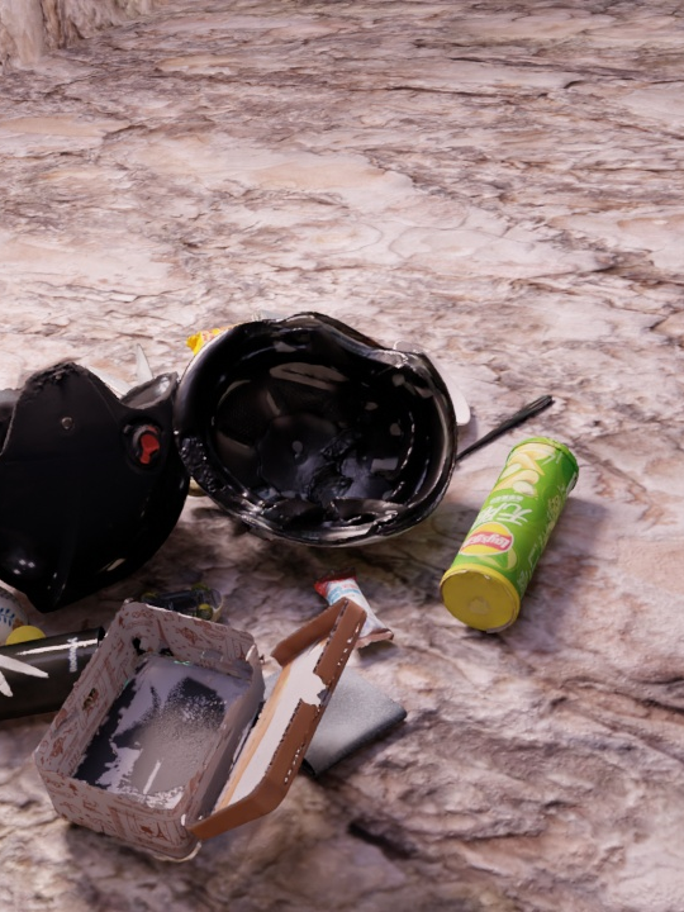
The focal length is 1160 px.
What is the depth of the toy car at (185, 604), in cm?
110.6
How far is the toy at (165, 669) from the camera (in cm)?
104.6
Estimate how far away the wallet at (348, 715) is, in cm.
98.5
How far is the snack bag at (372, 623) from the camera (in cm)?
106.9
